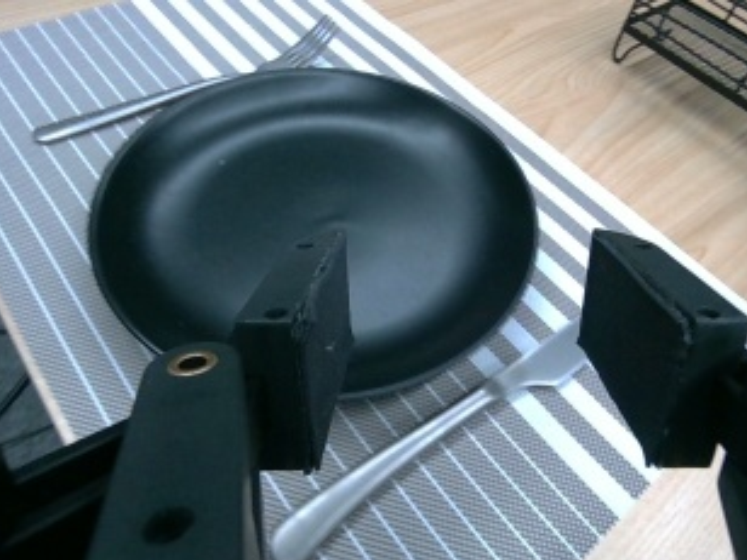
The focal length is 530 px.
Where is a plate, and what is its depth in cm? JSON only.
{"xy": [299, 153], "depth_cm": 30.0}
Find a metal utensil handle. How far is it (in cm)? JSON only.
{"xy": [299, 536], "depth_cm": 19.4}
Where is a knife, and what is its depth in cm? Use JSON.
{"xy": [551, 362], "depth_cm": 25.0}
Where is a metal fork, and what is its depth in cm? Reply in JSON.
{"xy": [299, 54], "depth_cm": 36.7}
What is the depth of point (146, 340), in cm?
20.8
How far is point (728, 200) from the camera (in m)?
0.34
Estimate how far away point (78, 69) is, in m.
0.33
